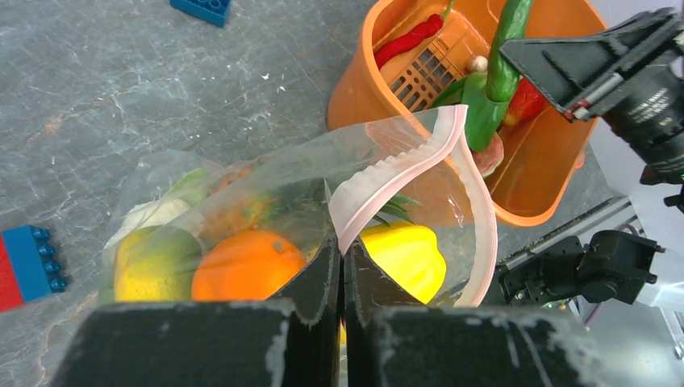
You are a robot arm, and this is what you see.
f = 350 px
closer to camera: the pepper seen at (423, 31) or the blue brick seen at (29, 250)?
blue brick
